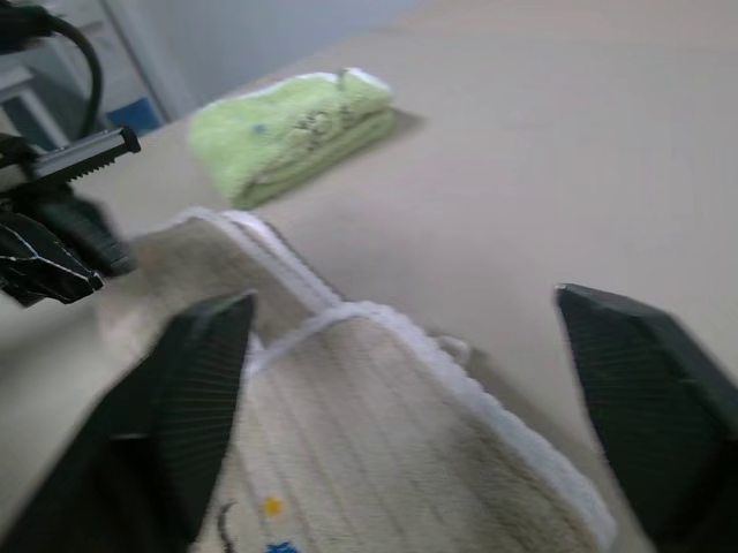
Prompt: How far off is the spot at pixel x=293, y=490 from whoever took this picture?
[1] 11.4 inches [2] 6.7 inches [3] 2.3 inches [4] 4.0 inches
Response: 2

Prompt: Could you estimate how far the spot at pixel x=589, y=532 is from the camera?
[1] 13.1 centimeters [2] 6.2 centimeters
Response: 1

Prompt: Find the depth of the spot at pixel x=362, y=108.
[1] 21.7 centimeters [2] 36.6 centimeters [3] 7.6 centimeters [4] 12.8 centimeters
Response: 2

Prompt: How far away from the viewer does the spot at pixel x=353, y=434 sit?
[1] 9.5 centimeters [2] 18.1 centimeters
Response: 2

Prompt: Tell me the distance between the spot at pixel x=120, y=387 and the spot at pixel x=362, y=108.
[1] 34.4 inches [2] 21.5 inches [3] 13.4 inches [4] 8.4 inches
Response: 3

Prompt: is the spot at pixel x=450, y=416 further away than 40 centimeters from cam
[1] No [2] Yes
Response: 1

